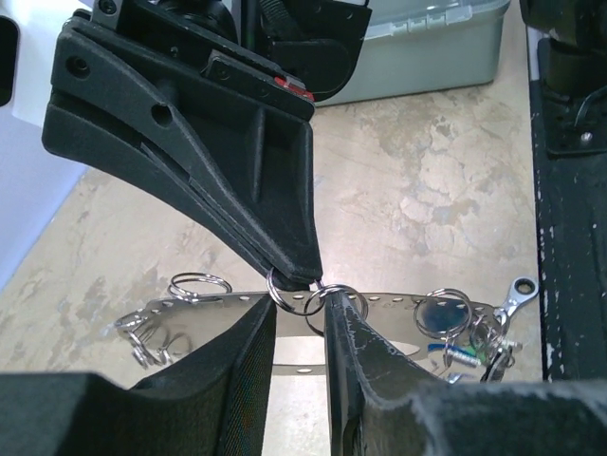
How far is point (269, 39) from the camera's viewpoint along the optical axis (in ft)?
0.78

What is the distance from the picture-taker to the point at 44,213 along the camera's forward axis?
28.02 inches

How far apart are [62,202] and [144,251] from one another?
267mm

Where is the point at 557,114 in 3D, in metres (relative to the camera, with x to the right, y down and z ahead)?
(0.273, -0.122, 0.420)

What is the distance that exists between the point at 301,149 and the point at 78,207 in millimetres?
614

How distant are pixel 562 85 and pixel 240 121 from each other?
39.1 cm

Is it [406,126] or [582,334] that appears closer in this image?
[582,334]

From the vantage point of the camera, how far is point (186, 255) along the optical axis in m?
0.52

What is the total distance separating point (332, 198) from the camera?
483 millimetres

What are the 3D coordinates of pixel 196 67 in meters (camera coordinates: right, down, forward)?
(-0.045, -0.068, 0.176)

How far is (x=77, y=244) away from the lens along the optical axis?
0.62 m

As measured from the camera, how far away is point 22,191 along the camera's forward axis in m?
0.68

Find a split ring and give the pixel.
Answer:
[347,297]

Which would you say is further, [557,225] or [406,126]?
[406,126]

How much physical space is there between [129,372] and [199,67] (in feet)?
1.24

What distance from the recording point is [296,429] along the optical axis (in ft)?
1.13

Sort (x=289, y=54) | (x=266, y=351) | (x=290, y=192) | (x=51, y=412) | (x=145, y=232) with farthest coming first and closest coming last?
(x=145, y=232) > (x=289, y=54) > (x=290, y=192) > (x=266, y=351) > (x=51, y=412)

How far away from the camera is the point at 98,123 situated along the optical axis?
0.16 metres
